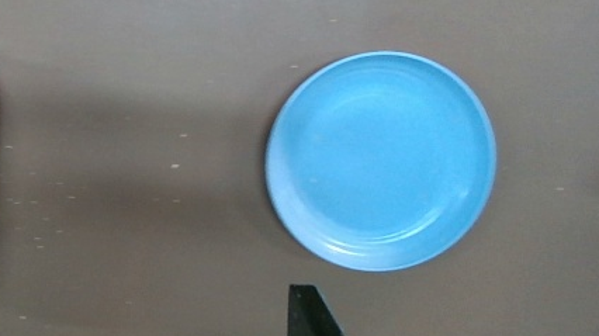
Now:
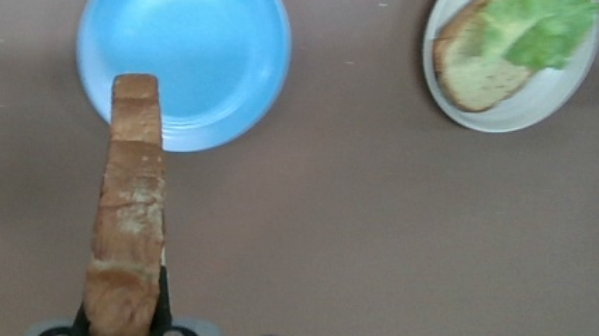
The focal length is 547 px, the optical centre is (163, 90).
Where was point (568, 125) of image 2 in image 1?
out of view
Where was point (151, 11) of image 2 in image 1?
[343, 119]
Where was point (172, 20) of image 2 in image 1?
[364, 129]
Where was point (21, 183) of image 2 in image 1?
[189, 283]
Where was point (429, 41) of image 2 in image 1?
out of view
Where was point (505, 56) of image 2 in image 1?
out of view
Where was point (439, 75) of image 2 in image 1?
out of view
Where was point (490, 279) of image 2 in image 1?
out of view
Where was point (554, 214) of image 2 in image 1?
out of view
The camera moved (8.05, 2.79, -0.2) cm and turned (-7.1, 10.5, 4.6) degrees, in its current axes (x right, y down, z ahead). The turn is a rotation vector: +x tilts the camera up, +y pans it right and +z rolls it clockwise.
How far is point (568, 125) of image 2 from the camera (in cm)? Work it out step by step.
In image 1: out of view, so can't triangulate
Depth by eye ≈ 62.4 cm
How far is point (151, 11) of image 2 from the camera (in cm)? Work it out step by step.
In image 1: (343, 119)
Lens distortion: small
Without the rotation = (343, 119) rotated by (7.1, -10.5, -4.6) degrees = (236, 41)
Shift in x = 236 - 151 = 85 px
Pixels from centre = 236 - 163 = 73 px
Depth = (focal length · move right - pixels from centre · move ahead) / shift = (547 · 8.05 - 73 · (-0.2)) / 85 = (4403.35 - (-14.6)) / 85 = 4417.95 / 85 = 52.0 cm
